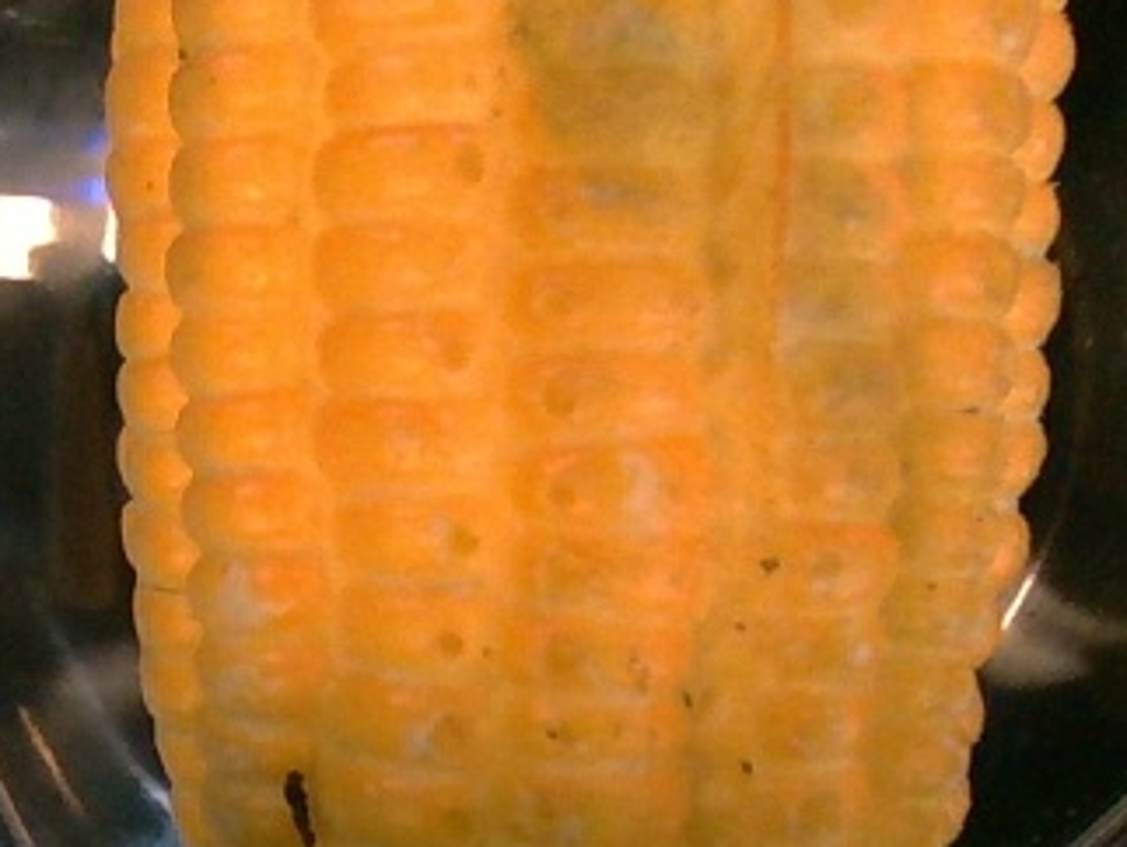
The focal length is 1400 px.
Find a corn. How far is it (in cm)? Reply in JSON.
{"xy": [589, 64], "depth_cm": 6.0}
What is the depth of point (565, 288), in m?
0.061
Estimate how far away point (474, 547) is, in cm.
6.2
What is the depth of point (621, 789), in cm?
6.3
